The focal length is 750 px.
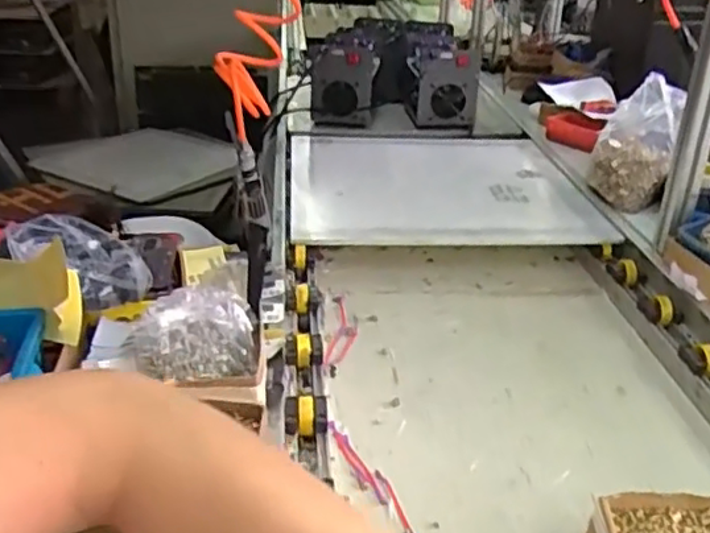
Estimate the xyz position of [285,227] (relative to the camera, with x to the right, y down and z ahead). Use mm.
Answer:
(-124, -70, 1347)

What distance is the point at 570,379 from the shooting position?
1.12 m

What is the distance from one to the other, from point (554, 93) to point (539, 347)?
103.6 cm

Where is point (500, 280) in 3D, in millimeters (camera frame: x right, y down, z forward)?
(259, 25, 1341)

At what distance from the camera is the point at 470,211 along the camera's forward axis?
4.800 feet

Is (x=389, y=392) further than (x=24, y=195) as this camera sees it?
No

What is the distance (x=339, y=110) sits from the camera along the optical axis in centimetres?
188.7

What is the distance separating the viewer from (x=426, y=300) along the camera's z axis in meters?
1.29

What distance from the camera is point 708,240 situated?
1.19 metres

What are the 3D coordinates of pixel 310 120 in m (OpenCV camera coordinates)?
(-0.116, -0.383, 1.981)

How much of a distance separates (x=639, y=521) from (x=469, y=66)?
133.9cm

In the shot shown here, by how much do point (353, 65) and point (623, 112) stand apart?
650 mm

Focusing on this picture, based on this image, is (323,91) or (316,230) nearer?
(316,230)

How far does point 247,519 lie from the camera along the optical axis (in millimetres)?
298

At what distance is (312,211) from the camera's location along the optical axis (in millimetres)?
1463

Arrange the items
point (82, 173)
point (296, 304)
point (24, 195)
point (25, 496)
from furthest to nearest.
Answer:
point (82, 173)
point (24, 195)
point (296, 304)
point (25, 496)

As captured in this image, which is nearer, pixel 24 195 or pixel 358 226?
pixel 358 226

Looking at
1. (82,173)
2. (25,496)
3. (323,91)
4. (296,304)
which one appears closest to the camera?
(25,496)

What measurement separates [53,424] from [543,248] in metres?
1.19

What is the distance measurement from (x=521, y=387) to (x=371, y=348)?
9.06 inches

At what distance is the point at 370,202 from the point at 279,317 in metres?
0.51

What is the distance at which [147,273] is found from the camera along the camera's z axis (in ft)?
3.22

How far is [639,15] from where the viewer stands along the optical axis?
6.280 feet
